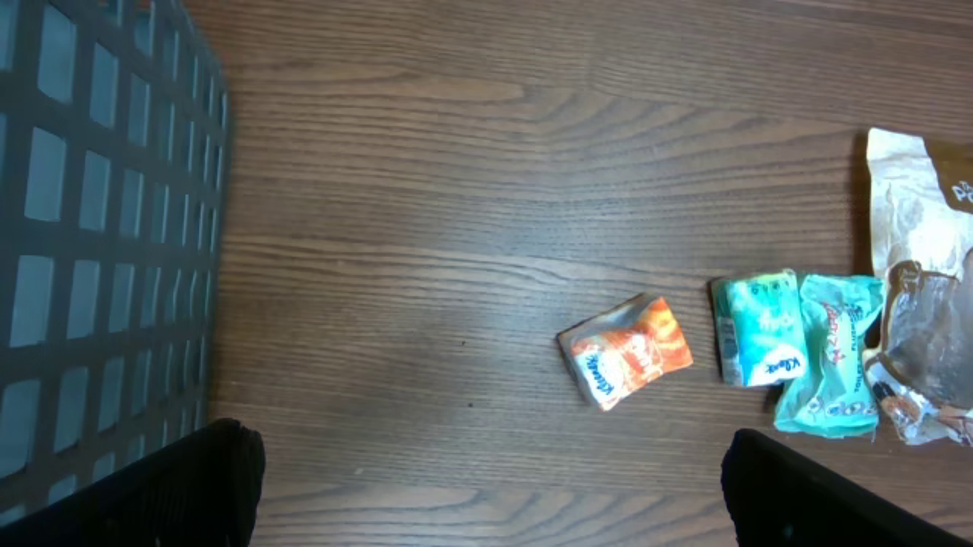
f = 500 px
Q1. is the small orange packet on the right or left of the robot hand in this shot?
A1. right

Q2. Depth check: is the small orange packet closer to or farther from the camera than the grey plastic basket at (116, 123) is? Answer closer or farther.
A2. farther

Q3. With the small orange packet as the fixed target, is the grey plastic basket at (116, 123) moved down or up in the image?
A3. down

